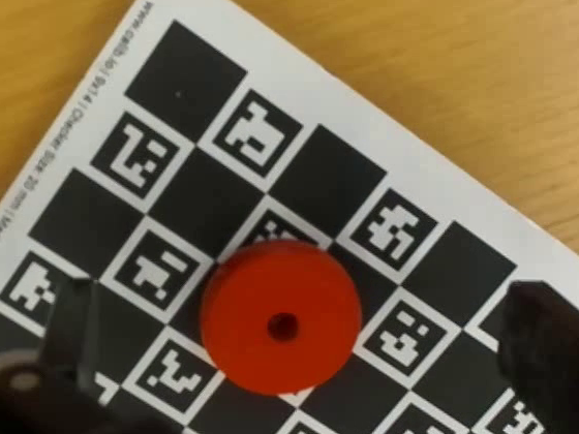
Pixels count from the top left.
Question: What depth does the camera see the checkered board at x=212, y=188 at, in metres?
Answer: 0.176

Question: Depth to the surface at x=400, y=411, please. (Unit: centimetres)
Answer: 20.2

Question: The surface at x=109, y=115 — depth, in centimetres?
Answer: 16.6

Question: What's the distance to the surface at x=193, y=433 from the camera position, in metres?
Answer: 0.193

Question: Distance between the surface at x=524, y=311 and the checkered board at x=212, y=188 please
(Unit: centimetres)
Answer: 7.0

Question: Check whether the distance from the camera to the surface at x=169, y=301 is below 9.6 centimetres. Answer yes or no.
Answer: no

